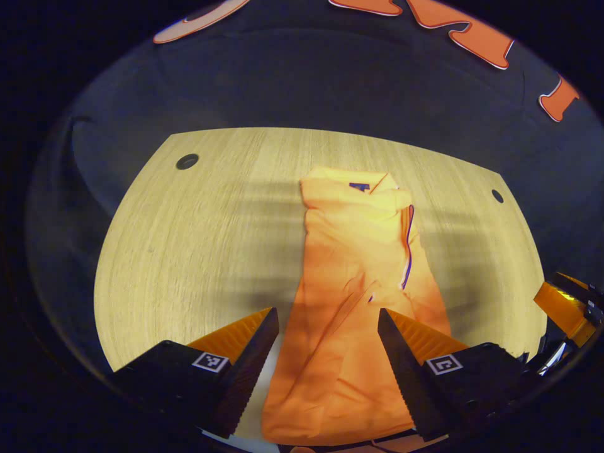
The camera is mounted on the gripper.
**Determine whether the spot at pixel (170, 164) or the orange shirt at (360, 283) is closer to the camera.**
the orange shirt at (360, 283)

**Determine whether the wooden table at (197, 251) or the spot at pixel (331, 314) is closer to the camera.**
the spot at pixel (331, 314)

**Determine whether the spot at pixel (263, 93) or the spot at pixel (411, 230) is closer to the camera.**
the spot at pixel (411, 230)

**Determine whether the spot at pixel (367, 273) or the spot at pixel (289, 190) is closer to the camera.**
the spot at pixel (367, 273)

